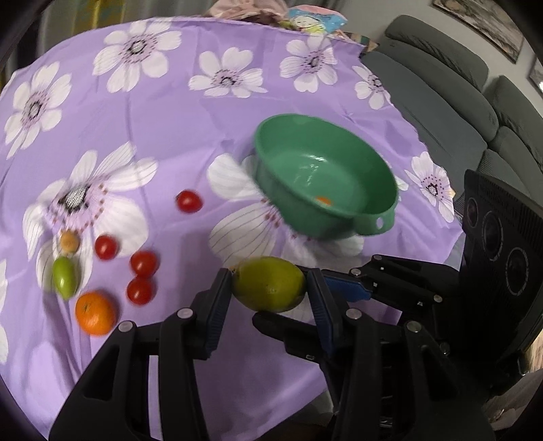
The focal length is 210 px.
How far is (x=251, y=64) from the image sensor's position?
520 millimetres

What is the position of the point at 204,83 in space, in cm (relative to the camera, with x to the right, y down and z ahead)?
(-18.8, -38.4, 46.5)

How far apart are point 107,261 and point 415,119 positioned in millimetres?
893

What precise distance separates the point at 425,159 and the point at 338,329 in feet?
2.38

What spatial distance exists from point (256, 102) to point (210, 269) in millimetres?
432

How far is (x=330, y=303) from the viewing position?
0.08m

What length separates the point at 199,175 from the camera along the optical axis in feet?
0.83

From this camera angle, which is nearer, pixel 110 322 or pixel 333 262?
pixel 110 322

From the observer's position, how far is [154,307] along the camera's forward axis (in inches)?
6.40

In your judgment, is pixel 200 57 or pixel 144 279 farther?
pixel 200 57

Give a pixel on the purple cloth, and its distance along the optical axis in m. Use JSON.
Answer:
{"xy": [170, 142], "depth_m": 0.292}

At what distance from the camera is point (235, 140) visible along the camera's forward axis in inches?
12.64

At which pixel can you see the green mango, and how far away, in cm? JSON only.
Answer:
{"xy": [268, 284], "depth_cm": 10.6}

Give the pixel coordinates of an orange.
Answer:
[94, 312]

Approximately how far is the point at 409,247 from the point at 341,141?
0.22 metres

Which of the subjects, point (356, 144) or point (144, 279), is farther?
point (356, 144)

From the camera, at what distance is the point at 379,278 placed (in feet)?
0.40

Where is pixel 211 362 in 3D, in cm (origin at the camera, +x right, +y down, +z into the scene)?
(-5.4, 12.3, 14.7)

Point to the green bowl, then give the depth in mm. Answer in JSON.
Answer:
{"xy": [325, 176], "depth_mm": 342}

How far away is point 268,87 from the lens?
1.850ft

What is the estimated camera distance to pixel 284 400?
13.3 cm
